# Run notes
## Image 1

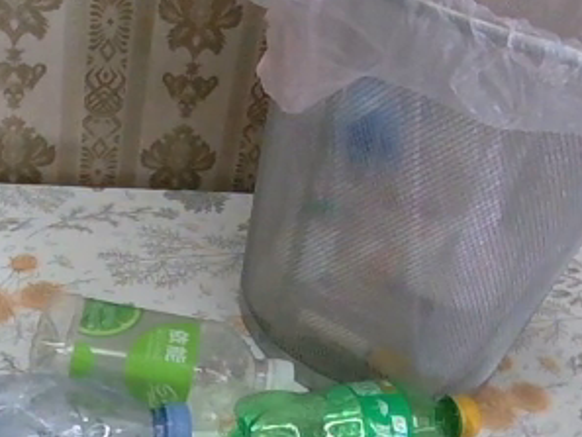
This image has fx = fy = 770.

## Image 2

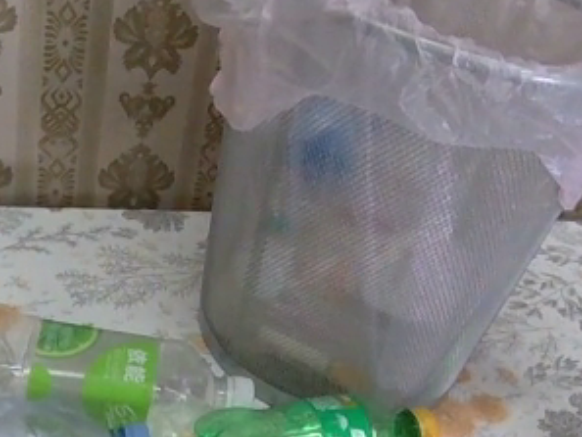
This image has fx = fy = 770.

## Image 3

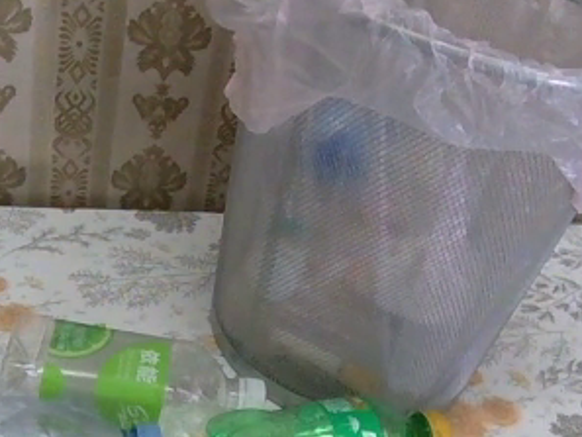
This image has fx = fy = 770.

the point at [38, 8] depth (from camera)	58.5 cm
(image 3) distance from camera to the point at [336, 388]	50.7 cm
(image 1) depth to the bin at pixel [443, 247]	43.6 cm
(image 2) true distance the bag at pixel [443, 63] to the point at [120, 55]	34.5 cm
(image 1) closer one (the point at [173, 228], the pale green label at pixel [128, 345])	the pale green label at pixel [128, 345]
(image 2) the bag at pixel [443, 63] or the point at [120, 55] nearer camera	the bag at pixel [443, 63]
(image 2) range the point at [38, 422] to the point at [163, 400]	7.3 cm
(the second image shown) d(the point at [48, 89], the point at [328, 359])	32.2 cm
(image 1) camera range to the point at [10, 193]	64.0 cm
